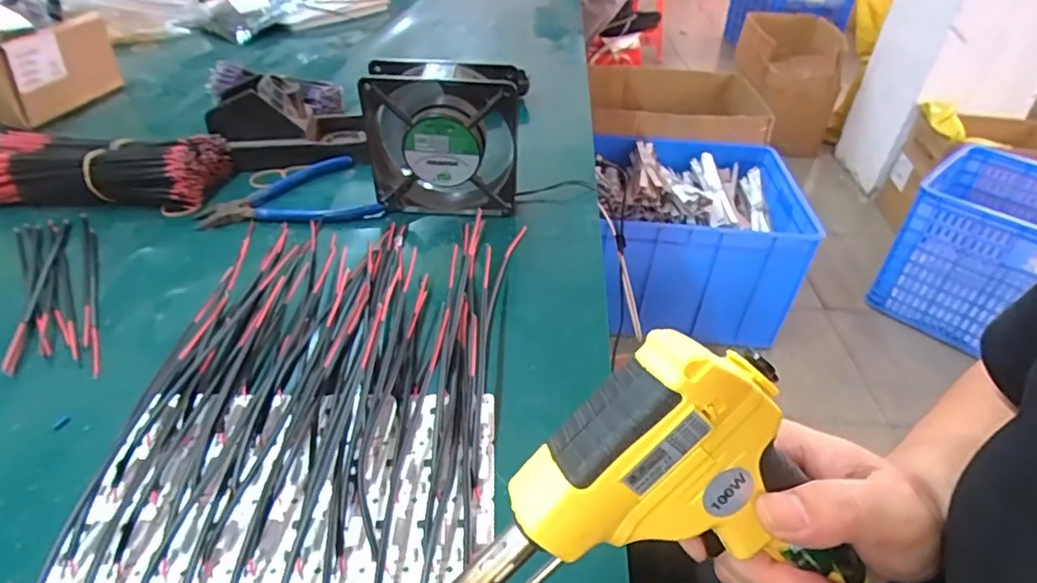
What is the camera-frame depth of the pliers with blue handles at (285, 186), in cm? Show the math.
Edge pixels: (199, 217), (385, 207)
Actual size across the view ≈ 16.3 cm
Apparent size = sqrt((385 - 199)^2 + (217 - 207)^2) = 186 px
Focal length ≈ 570 px
Distance = focal length * actual size / apparent size = 570 * 16.3 / 186 = 50.0 cm
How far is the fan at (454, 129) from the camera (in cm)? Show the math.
Edge pixels: (358, 87), (529, 87)
Actual size across the view ≈ 14.0 cm
Apparent size = 529 - 358 = 171 px
Distance = focal length * actual size / apparent size = 570 * 14.0 / 171 = 46.7 cm
